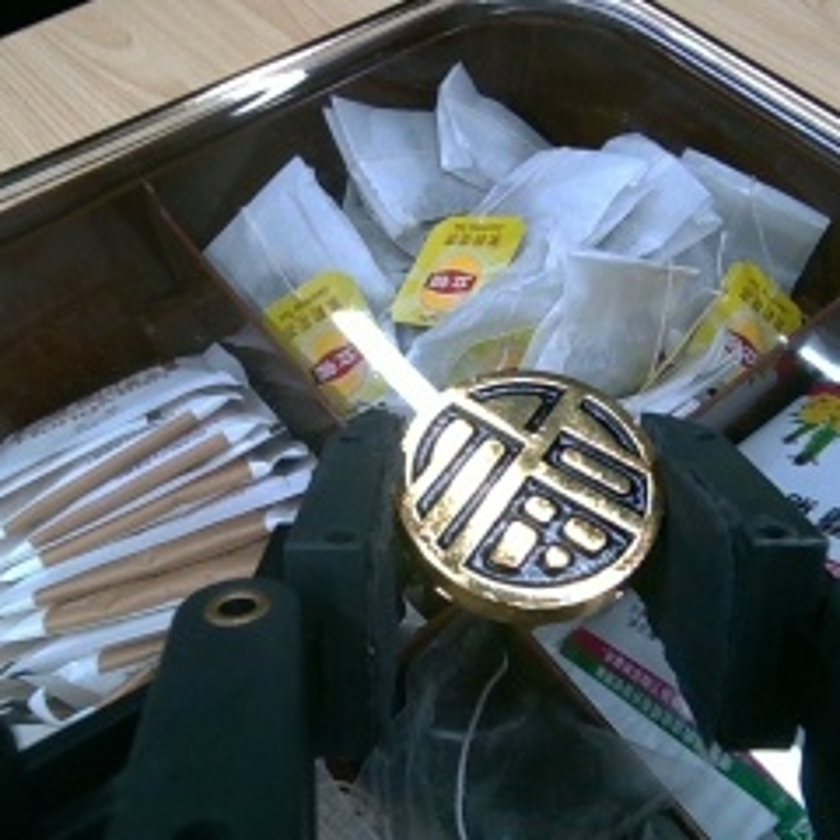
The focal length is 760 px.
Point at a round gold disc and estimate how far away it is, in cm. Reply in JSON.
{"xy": [530, 505], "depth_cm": 9.2}
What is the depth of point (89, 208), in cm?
17.3
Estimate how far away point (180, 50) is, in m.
0.306
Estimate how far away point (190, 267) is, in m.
0.180
